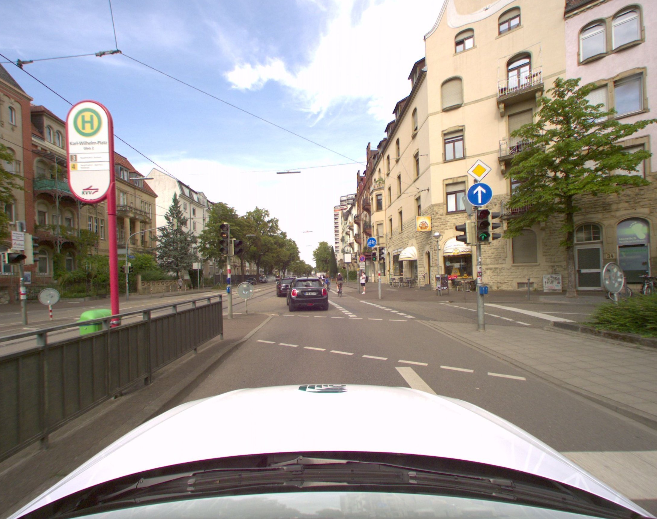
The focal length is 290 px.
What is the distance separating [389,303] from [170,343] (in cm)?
1193

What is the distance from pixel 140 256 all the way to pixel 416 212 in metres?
29.4

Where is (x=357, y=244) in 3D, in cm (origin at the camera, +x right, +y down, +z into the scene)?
(572, -290, 5819)

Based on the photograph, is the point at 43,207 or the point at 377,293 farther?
the point at 43,207

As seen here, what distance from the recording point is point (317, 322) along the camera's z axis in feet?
30.0

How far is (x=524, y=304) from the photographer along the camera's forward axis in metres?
13.0

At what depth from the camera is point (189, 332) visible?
487 centimetres

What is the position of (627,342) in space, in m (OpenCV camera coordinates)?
(5.61, 1.55, 5.60)

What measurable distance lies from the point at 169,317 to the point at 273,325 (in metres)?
4.79

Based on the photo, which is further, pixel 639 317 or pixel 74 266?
pixel 74 266

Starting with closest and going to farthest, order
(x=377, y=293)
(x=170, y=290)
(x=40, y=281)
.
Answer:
(x=377, y=293), (x=40, y=281), (x=170, y=290)

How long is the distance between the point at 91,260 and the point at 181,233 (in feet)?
39.0

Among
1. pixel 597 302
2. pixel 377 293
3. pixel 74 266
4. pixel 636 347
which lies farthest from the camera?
pixel 74 266

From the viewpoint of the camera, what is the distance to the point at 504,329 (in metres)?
7.66

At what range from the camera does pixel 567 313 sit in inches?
384

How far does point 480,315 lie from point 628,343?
4.38 meters

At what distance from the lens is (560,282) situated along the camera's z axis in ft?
53.8

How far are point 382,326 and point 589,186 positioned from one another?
1045 cm

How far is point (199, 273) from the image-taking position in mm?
41691

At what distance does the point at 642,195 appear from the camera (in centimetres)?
1495

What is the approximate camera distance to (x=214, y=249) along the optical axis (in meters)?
42.3

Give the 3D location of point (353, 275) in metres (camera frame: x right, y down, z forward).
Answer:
(4.71, 3.22, 57.09)

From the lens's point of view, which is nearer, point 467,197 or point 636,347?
point 636,347
